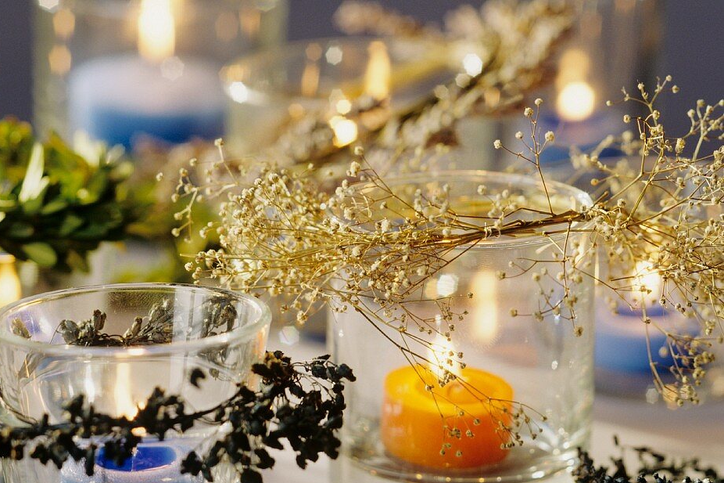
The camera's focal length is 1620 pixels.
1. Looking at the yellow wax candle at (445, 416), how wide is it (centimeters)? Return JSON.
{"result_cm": 3.8}
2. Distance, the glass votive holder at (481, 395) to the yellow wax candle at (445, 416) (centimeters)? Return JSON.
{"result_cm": 1.3}
